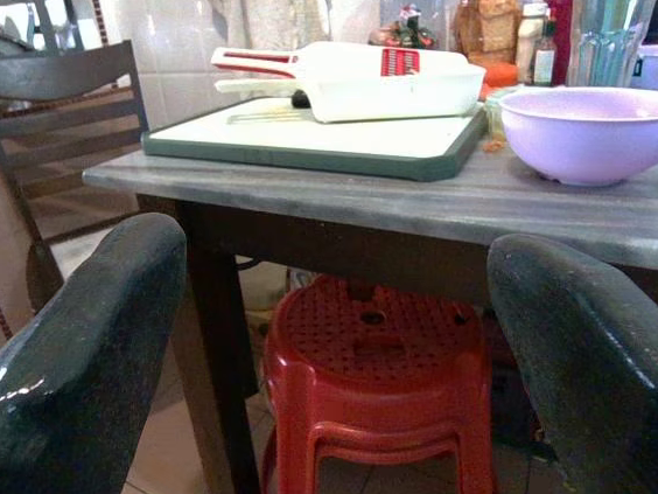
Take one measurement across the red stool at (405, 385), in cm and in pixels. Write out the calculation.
Physical size ≈ 29.3 cm
Edge pixels: (267, 385), (489, 385)
Size in pixels = 489 - 267 = 222 px
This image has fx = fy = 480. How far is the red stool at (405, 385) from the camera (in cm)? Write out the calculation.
Distance from the camera = focal length · physical size / size in pixels = 480 · 29.3 / 222 = 63.4 cm
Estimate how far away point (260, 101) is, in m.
0.761
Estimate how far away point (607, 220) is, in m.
0.332
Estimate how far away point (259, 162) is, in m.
0.505
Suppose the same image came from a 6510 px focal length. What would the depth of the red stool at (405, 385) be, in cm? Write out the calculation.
Distance from the camera = focal length · physical size / size in pixels = 6510 · 29.3 / 222 = 859.2 cm
